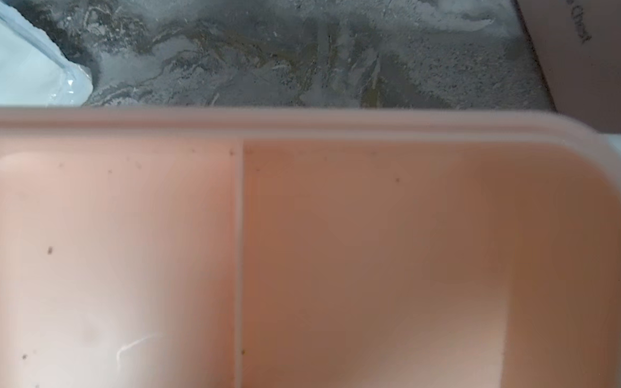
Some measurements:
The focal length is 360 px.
- I need to know: is pixel (62,223) nearer the camera than pixel (385,56) is?
[A] No [B] Yes
- B
- From the camera's point of view, how much farther is pixel (12,33) than pixel (9,192)?
[A] 9.1in [B] 4.7in [C] 2.4in
- B
- Let me know whether pixel (127,29) is farther from the camera than 20in.
[A] Yes [B] No
- B
- Can you measure pixel (261,77) to pixel (127,29)?
[A] 2.4in [B] 3.6in [C] 5.5in
- B
- For this image, determine the depth of pixel (538,65).
[A] 6.9in [B] 11.3in
- B
- does pixel (261,77) sit further than 7in away from the lens
[A] No [B] Yes
- B
- Please determine how far apart pixel (385,56) and pixel (12,33) are.
[A] 9.7in [B] 16.6in
- A
